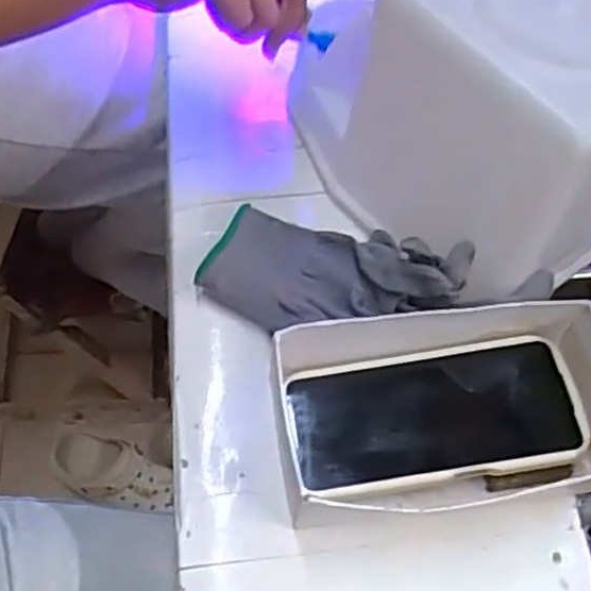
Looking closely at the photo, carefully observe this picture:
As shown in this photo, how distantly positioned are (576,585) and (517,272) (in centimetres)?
18.0

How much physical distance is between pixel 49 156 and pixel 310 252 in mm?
311

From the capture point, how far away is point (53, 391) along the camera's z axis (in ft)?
4.17

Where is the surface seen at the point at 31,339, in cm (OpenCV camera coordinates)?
(-46.4, 7.8, 130.7)

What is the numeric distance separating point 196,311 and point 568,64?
247 mm

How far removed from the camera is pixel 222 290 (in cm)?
48.3

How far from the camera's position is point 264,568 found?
0.40 metres

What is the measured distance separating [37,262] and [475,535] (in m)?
0.76

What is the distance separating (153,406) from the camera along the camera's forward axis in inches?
50.41

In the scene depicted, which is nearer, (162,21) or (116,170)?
(162,21)

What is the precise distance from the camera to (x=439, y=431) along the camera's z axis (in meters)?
0.43

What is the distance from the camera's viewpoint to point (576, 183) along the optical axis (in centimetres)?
39.5

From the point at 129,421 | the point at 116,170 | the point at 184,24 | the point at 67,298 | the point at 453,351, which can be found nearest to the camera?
the point at 453,351

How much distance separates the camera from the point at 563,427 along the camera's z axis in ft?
1.41

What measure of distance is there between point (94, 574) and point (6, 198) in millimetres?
430

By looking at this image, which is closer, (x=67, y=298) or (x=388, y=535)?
(x=388, y=535)

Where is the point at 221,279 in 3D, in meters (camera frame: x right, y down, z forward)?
(-0.047, -0.009, 0.483)

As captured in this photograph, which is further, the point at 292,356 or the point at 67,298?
the point at 67,298

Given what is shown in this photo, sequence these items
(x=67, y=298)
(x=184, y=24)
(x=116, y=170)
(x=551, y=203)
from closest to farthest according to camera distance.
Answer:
(x=551, y=203)
(x=184, y=24)
(x=116, y=170)
(x=67, y=298)

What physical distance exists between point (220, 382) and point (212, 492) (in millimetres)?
70

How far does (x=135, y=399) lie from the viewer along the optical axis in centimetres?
127.6

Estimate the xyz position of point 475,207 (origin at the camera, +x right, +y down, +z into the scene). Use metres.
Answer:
(0.100, -0.047, 0.439)

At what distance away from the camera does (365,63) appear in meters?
0.48
